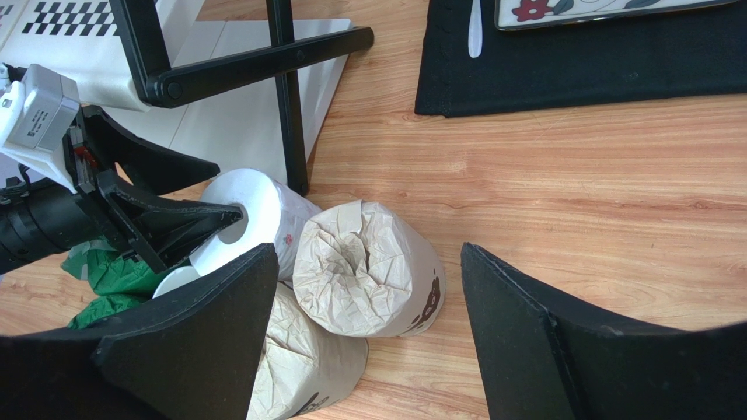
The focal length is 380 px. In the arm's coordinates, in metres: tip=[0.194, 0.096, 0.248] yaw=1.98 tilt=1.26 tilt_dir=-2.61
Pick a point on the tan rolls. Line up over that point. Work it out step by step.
Tan rolls: pixel (359, 271)
Where the gripper would land: (455, 307)
Offset right in the image: about -0.053 m
Offset up in the image: about 0.019 m
Image right, in the arm's axes = (cos(yaw), sin(yaw)) = (cos(1.98), sin(1.98)) = (-0.398, 0.917)
Image up, in the arm's axes = (-sin(yaw), cos(yaw)) = (-0.917, -0.398)
Move = offset right * image right + offset up * image up = -0.053 * (-0.398, 0.917) + 0.019 * (-0.917, -0.398) = (0.004, -0.056) m
New position = tip + move = (0.194, 0.096) + (0.004, -0.056) = (0.198, 0.040) m
Length of the move = sqrt(0.004^2 + (-0.056)^2) = 0.056 m
Lined up before the move (within 0.02 m)? 0.056 >= 0.02, so no
